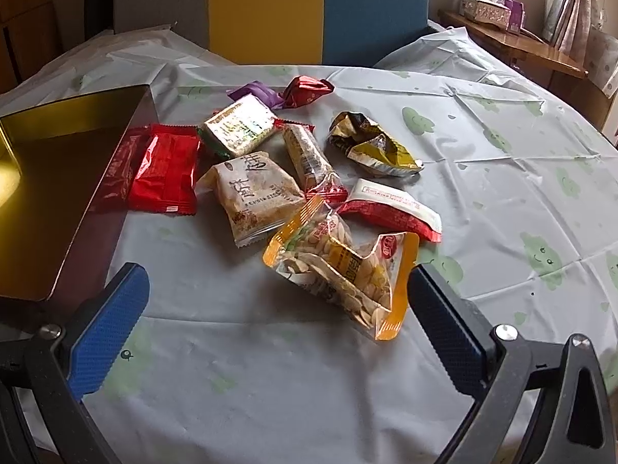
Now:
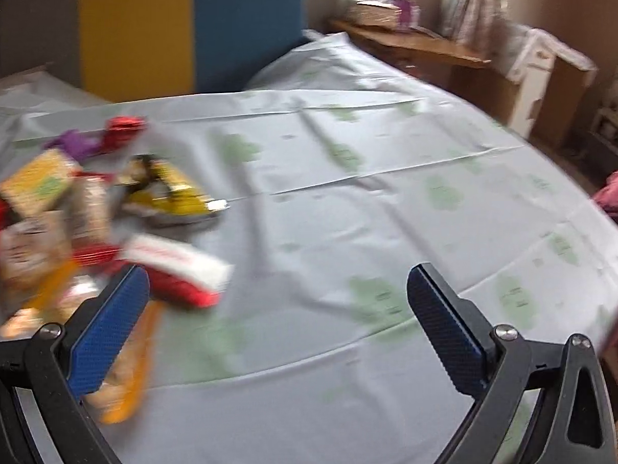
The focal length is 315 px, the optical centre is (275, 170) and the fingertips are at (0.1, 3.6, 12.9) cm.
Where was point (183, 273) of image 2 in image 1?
[417, 213]
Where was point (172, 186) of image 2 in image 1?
[394, 142]
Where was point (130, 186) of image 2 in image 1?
[340, 138]
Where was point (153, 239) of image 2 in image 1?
[378, 185]
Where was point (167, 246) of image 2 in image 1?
[393, 192]
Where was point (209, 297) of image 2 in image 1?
[436, 235]
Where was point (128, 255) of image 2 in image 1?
[363, 196]
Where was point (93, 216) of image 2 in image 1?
[319, 159]
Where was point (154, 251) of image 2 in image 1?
[389, 194]
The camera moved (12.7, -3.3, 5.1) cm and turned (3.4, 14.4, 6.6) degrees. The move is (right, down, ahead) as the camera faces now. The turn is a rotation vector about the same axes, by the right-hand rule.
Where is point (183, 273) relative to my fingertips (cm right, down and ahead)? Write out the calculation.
Match in image 1: (417, 213)
Lens distortion: too large to triangulate
Depth ≈ 21.1 cm
Right of the camera ≈ -6.6 cm
Down from the camera ≈ 7.4 cm
From the fingertips = (right, down, depth) − fingertips = (-6.6, 7.4, 21.1) − (0.1, 3.6, 12.9) = (-6.7, 3.8, 8.2) cm
Is that point where the fingertips would close? no
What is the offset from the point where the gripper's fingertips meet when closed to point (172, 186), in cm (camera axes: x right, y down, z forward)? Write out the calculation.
Match in image 1: (394, 142)
Lens distortion: too large to triangulate
Depth ≈ 27.5 cm
Right of the camera ≈ -9.4 cm
Down from the camera ≈ 1.5 cm
From the fingertips = (right, down, depth) − fingertips = (-9.4, 1.5, 27.5) − (0.1, 3.6, 12.9) = (-9.5, -2.1, 14.6) cm
Is that point where the fingertips would close? no
